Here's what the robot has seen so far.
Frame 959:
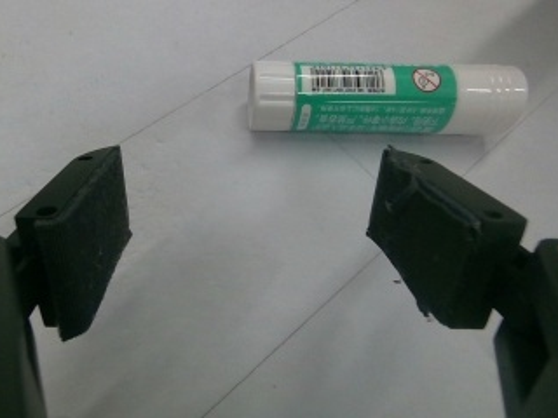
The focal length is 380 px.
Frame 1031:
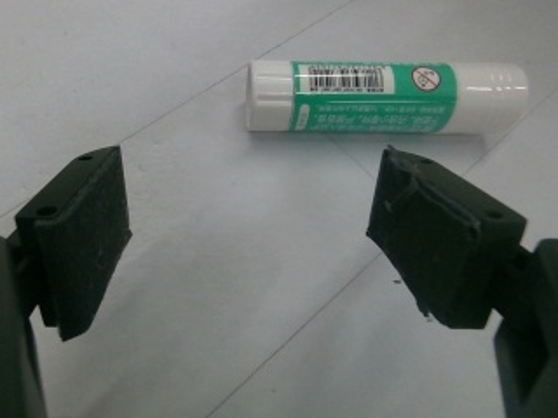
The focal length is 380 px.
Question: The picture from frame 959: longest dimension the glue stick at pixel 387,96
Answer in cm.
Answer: Roughly 9.7 centimetres at its longest.

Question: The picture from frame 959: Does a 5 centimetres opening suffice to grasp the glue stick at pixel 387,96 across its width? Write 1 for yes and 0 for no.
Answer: 1

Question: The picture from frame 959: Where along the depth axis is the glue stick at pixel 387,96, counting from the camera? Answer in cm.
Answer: Approximately 13.0 centimetres.

